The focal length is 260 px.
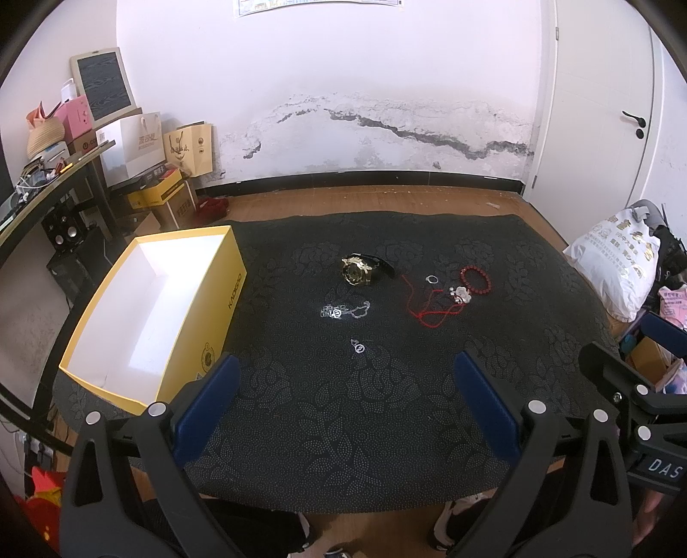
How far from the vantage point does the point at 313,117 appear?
1371mm

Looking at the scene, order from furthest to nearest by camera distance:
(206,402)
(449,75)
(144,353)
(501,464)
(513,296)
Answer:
(449,75)
(513,296)
(144,353)
(501,464)
(206,402)

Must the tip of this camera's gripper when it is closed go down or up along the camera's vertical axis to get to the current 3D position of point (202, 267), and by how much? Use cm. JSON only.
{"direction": "up", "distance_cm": 5.5}

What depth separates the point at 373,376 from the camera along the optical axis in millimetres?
326

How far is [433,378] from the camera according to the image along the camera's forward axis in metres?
0.318

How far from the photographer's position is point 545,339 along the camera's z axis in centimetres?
33.8

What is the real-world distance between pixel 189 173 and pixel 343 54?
1.164m

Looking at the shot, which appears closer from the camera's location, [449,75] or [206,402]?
[206,402]

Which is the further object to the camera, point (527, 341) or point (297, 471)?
point (527, 341)

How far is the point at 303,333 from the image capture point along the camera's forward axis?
0.374 meters

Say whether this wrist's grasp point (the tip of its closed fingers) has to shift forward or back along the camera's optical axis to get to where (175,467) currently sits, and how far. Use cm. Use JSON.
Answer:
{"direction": "back", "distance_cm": 8.8}

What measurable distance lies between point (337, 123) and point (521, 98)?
1.315m

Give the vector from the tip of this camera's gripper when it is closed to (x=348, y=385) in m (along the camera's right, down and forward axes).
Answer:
(0.006, 0.103, 0.187)

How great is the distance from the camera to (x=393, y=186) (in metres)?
1.690

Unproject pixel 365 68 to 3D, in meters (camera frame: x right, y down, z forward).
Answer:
(0.123, -1.209, 1.158)

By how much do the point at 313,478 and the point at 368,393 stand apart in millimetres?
129

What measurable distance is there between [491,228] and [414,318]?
14.04 inches

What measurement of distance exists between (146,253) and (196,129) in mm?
1248

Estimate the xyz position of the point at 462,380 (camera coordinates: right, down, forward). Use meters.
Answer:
(0.051, 0.045, 0.100)

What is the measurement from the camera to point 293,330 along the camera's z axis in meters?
0.379

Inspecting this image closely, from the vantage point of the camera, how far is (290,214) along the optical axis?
1.462 meters

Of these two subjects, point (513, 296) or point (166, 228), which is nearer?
point (513, 296)

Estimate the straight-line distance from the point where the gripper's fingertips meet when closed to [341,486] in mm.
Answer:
219

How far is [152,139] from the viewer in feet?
3.455

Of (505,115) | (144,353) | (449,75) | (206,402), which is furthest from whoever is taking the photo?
(505,115)

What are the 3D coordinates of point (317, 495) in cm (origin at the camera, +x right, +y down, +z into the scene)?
(-2.9, 24.2, 21.6)

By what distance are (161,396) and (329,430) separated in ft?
0.638
